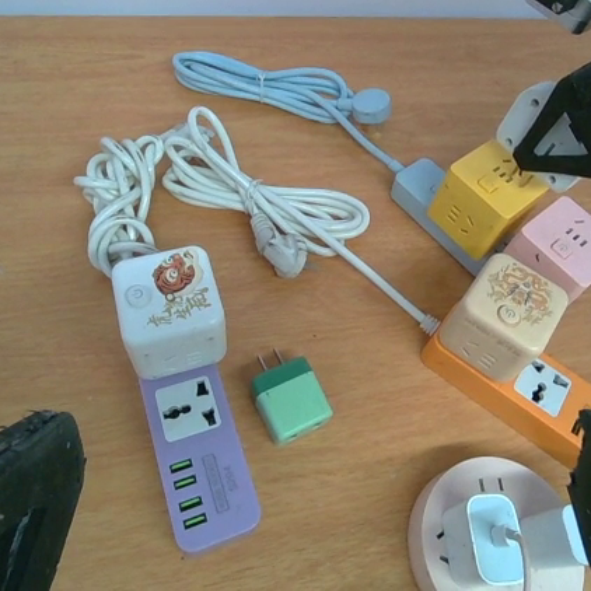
A gripper closing on the white socket block located at (171, 311) needs an opening of about 0.055 m.
The vector from the small green plug located at (289, 395) to the white socket block located at (171, 311) has a length of 0.100 m.
